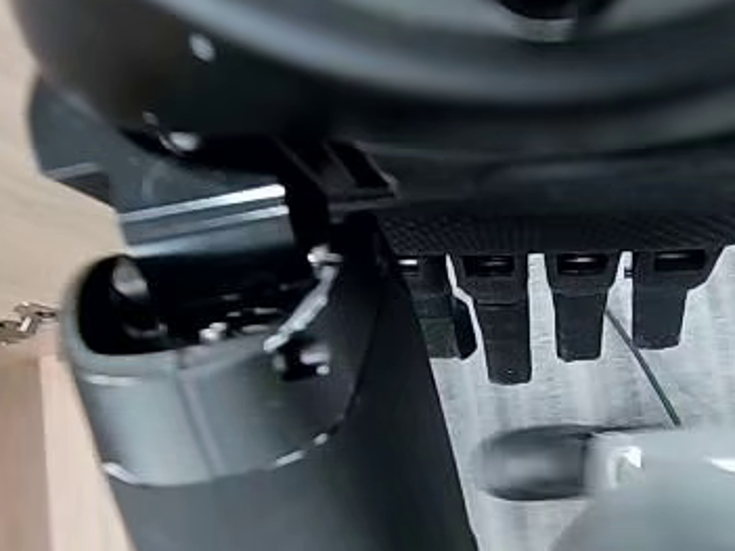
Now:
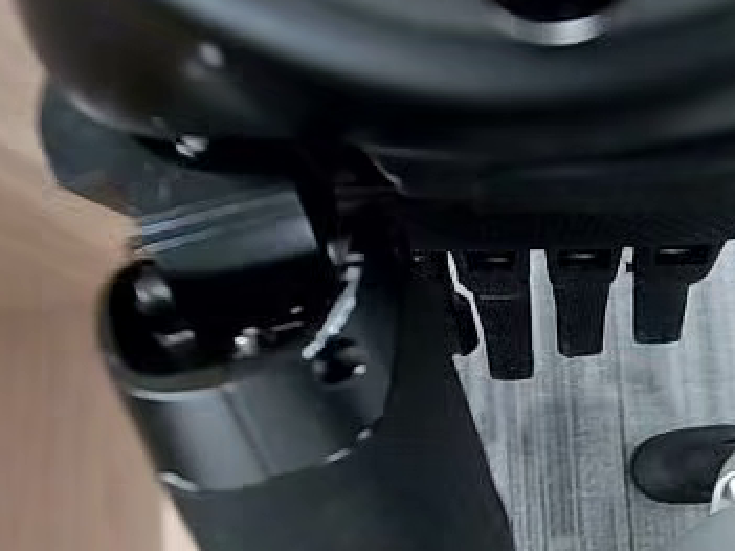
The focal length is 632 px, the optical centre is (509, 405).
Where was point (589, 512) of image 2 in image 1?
hidden
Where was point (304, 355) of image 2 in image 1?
moved
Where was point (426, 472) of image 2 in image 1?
on the gripper
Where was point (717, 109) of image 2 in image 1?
on the gripper
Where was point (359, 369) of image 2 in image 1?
moved
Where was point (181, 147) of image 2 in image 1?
on the gripper
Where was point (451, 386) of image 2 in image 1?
on the gripper
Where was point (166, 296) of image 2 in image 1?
on the gripper
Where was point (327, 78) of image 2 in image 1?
on the gripper
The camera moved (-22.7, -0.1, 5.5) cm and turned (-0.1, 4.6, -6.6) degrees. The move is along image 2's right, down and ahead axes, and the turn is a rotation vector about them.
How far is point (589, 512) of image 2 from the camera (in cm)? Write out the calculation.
In image 1: hidden, so can't triangulate
Estimated depth ≈ 58.3 cm
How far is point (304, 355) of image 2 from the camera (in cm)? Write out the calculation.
In image 1: it moved, so can't triangulate
Estimated depth ≈ 5.5 cm
